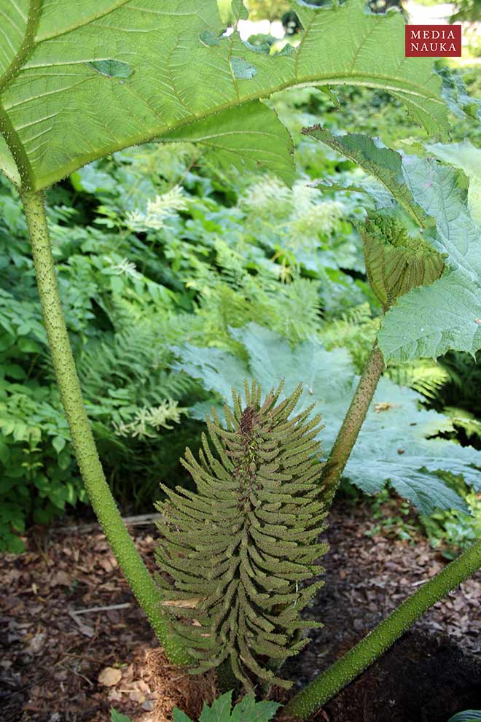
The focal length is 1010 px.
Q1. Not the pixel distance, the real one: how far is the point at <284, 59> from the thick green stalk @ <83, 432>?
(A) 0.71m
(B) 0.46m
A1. (A)

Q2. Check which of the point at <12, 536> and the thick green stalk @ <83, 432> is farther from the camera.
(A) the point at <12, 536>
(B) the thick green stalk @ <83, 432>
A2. (A)

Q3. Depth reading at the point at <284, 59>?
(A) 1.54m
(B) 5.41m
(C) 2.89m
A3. (A)

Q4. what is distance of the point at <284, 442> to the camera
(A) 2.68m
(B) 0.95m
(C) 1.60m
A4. (C)

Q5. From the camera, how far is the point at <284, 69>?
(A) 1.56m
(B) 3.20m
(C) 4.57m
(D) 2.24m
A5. (A)

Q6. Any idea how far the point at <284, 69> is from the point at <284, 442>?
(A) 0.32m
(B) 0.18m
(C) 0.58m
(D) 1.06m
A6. (C)

